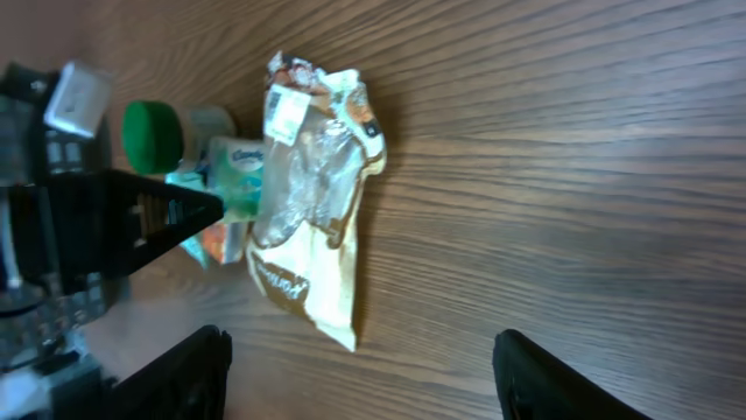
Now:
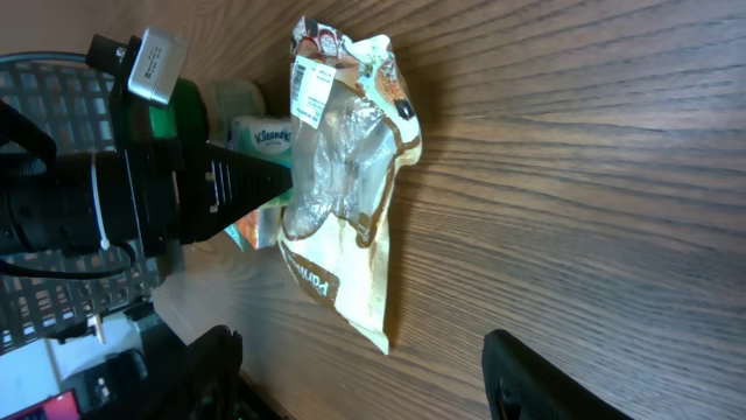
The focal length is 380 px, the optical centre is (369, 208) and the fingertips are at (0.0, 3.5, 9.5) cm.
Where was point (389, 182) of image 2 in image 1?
[357, 190]
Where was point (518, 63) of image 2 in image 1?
[461, 95]
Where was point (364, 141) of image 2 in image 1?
[335, 156]
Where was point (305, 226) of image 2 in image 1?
[278, 235]
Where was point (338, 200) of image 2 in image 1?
[311, 208]
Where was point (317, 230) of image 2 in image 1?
[290, 237]
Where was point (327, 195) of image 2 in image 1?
[300, 204]
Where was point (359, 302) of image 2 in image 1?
[329, 301]
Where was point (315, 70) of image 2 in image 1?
[290, 96]
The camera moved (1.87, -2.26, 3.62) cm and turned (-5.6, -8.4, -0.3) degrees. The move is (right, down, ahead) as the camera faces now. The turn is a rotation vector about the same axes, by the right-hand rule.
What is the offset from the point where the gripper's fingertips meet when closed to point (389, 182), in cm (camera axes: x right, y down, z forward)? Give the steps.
Same point in image 1: (357, 190)
Lens distortion: small
Corrected for the turn = (357, 190) rotated by (5.6, 8.4, 0.3) degrees = (413, 152)
Shift in y = 152 - 182 = -30 px
Pixels from centre = 152 - 208 = -56 px
Depth = (focal length * move down - pixels from centre * move ahead) / shift = (380 * (-2.26) - (-56) * 3.62) / (-30) = (-858.8 - (-202.72)) / (-30) = -656.08 / (-30) = 21.9 cm
Right of the camera = (x - centre x) * depth / focal length = (389 - 369) * 21.9 / 380 = 1.2 cm
Down from the camera = (y - centre y) * depth / focal length = (182 - 208) * 21.9 / 380 = -1.5 cm
From the fingertips = (right, down, depth) - fingertips = (1.2, -1.5, 21.9) - (0.0, 3.5, 9.5) = (1.2, -5.0, 12.4) cm
Between the fingers? no
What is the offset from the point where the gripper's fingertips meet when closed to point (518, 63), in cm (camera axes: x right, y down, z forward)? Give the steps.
Same point in image 1: (461, 95)
Lens distortion: small
Corrected for the turn = (461, 95) rotated by (5.6, 8.4, 0.3) degrees = (528, 47)
Shift in y = 47 - 63 = -16 px
Pixels from centre = 47 - 208 = -161 px
Depth = (focal length * move down - pixels from centre * move ahead) / shift = (380 * (-2.26) - (-161) * 3.62) / (-16) = (-858.8 - (-582.82)) / (-16) = -275.98 / (-16) = 17.2 cm
Right of the camera = (x - centre x) * depth / focal length = (518 - 369) * 17.2 / 380 = 6.7 cm
Down from the camera = (y - centre y) * depth / focal length = (63 - 208) * 17.2 / 380 = -6.6 cm
From the fingertips = (right, down, depth) - fingertips = (6.7, -6.6, 17.2) - (0.0, 3.5, 9.5) = (6.7, -10.1, 7.7) cm
Between the fingers? no
